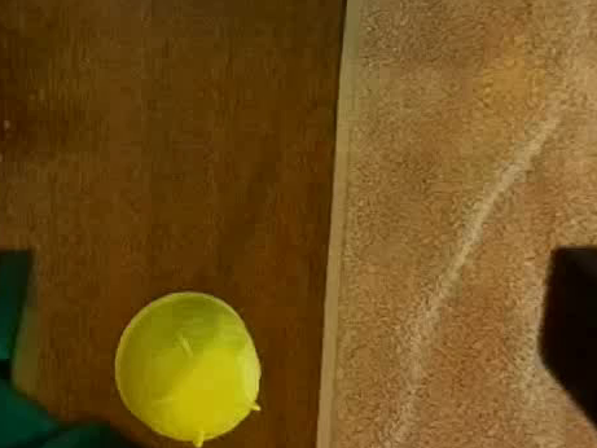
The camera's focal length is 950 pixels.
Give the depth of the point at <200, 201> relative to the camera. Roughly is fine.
15 inches, roughly.
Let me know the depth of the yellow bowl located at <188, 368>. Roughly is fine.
The depth is 14 inches.
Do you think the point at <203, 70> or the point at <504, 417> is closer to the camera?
The closer one is the point at <203, 70>.
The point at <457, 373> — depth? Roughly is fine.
About 17 inches.
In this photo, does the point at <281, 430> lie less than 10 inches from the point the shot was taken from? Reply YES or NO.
NO
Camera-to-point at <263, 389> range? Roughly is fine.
Around 17 inches.
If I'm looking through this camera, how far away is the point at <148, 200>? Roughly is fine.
Depth: 15 inches.
